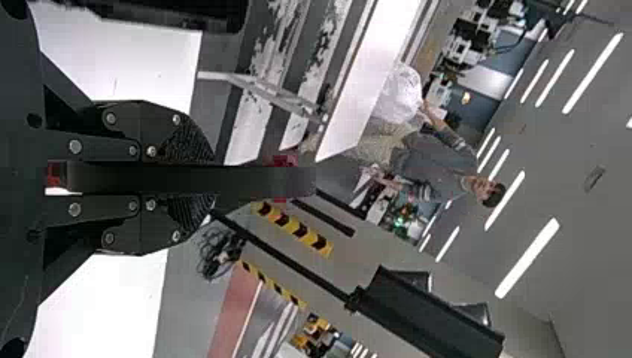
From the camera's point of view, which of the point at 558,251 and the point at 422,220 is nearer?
the point at 558,251

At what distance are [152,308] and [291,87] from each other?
195.7 cm

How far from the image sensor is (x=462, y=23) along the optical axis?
7719mm

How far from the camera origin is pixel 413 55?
5927 millimetres

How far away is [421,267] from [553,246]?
5.590ft

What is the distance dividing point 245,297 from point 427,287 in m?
2.859

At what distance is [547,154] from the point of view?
16.808 feet

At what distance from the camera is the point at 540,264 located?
347.6 cm

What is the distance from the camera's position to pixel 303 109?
149.3 centimetres

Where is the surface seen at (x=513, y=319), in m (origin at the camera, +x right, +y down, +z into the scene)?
(1.625, 1.175, 2.637)

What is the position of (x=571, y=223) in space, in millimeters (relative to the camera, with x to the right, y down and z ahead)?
(2658, 474, 3330)

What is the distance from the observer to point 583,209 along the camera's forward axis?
3.264 m

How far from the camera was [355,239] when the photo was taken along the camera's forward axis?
282.5cm

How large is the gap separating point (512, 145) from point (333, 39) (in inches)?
275.89

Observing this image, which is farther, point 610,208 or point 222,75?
point 610,208

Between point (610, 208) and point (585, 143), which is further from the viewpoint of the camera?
point (585, 143)

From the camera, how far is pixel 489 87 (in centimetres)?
1149.3
